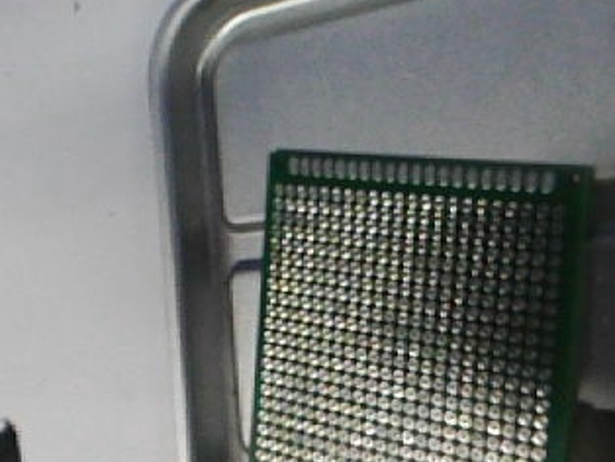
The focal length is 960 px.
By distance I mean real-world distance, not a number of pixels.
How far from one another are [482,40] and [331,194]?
0.038m

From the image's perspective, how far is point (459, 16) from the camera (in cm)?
16.3

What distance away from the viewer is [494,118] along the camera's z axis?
0.160 m

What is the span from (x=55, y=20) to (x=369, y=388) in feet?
0.374

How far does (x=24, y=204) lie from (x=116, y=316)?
39 millimetres

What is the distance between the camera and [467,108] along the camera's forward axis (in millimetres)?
162

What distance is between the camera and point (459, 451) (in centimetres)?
16.3

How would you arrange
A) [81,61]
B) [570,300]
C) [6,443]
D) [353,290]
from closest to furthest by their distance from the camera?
[6,443], [570,300], [353,290], [81,61]

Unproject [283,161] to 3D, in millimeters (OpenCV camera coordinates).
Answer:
(-5, -13, 181)

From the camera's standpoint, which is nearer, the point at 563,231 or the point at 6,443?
the point at 6,443

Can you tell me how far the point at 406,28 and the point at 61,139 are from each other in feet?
0.298

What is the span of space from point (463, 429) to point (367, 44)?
0.069 metres

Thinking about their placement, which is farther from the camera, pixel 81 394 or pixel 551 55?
pixel 81 394

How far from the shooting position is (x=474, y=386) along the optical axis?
0.161 metres

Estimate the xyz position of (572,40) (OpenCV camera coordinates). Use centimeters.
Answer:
(4.1, -3.0, 15.3)

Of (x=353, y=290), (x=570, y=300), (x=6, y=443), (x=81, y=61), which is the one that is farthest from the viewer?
(x=81, y=61)

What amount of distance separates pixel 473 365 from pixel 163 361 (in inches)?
2.83

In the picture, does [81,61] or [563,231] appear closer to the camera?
[563,231]

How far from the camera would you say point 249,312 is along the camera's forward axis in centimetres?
18.8

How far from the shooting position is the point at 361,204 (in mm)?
172

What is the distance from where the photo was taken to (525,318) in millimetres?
155

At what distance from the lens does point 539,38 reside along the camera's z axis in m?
0.155

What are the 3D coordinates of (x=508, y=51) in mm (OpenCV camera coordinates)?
(33, -29, 158)
